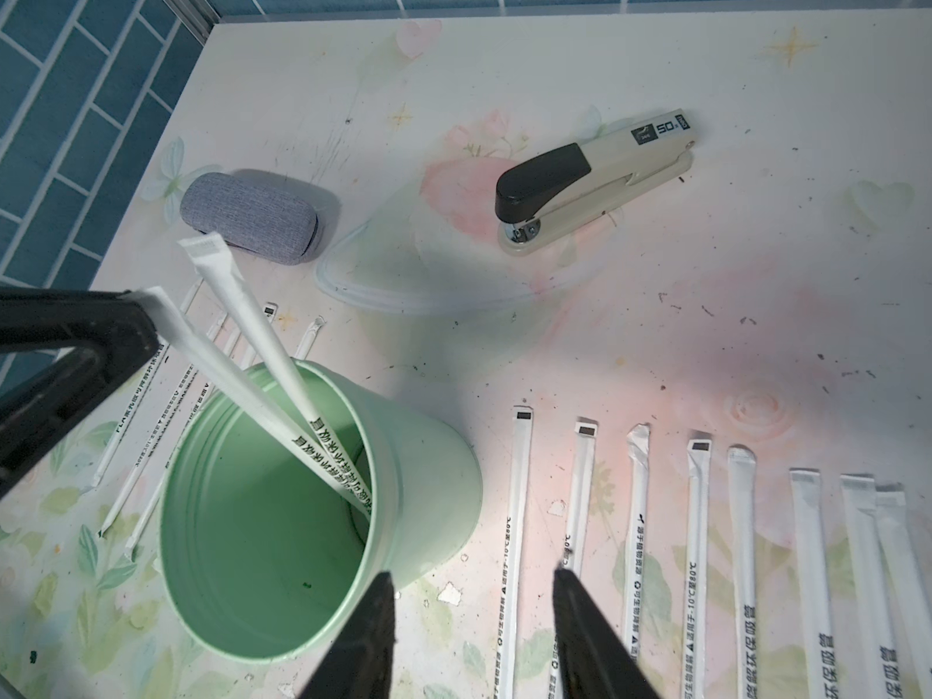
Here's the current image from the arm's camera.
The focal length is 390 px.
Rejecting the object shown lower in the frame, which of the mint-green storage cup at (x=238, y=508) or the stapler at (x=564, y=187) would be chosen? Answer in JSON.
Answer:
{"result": "the stapler"}
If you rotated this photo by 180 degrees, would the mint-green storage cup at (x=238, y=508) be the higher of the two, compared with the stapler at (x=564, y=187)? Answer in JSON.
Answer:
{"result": "yes"}
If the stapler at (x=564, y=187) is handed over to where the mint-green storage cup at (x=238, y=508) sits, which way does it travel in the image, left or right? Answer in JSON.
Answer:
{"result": "left"}
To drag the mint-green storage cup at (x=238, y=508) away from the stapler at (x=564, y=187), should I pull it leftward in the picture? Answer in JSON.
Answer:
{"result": "yes"}
